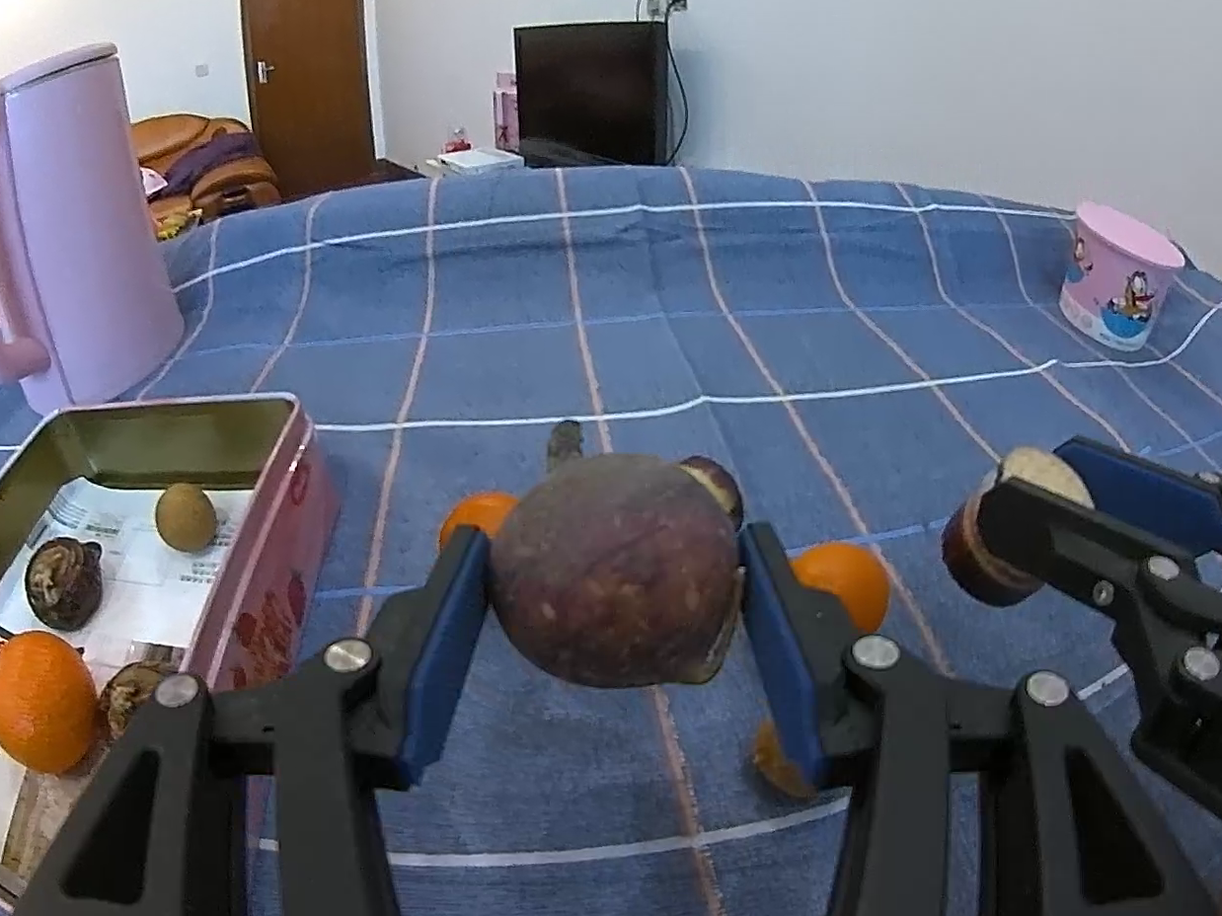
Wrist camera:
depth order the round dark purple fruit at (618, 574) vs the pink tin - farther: The pink tin.
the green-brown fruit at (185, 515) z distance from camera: 0.180 m.
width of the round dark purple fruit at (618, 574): 0.047 m.
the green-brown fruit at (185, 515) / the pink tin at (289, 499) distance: 0.056 m.
